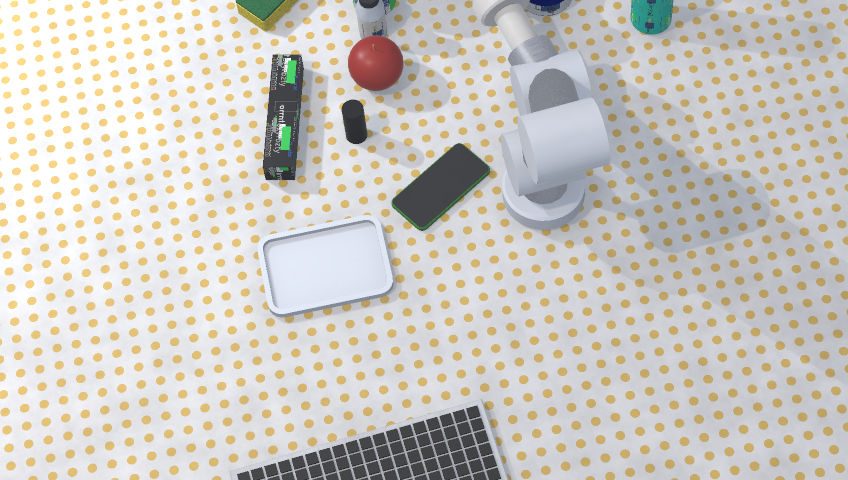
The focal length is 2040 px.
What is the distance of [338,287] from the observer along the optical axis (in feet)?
9.52

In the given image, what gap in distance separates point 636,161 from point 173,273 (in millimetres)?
689

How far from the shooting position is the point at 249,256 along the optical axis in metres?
2.94

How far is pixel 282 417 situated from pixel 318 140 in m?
0.45

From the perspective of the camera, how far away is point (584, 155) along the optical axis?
261.9 cm

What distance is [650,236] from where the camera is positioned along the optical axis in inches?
114.85

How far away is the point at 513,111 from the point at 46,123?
699 mm

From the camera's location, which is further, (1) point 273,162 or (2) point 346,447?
(1) point 273,162

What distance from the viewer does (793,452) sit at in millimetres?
2750

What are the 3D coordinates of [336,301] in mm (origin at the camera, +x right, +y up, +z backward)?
(-123, -87, -2883)

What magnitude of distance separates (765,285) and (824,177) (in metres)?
0.20

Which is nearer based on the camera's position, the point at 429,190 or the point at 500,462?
the point at 500,462

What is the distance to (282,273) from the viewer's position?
2.92 meters

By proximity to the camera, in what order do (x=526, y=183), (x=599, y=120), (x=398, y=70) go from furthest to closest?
(x=398, y=70), (x=526, y=183), (x=599, y=120)

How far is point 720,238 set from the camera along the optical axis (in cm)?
290.9

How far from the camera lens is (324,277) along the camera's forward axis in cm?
291.1

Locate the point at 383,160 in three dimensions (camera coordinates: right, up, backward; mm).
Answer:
(-59, 117, -3001)
